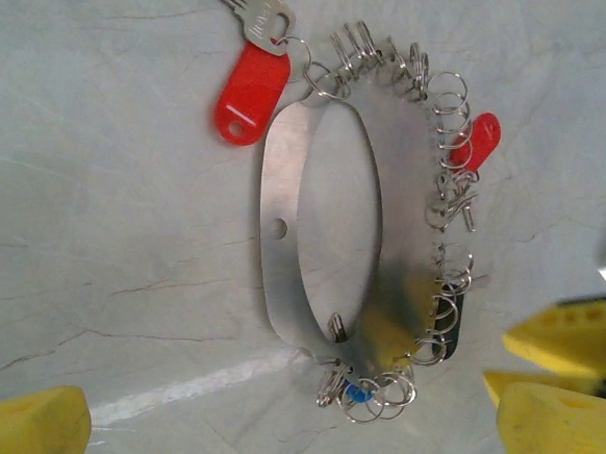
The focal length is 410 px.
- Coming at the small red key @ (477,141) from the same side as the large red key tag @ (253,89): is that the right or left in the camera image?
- left
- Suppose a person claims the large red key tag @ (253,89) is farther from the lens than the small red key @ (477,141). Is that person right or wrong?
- wrong
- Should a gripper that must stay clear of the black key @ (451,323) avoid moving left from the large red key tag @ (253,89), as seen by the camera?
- no
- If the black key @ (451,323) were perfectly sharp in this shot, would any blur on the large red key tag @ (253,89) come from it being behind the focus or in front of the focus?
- in front of the focus
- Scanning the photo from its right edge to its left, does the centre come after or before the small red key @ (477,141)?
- after
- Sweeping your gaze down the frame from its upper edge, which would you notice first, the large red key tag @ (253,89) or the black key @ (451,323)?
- the large red key tag
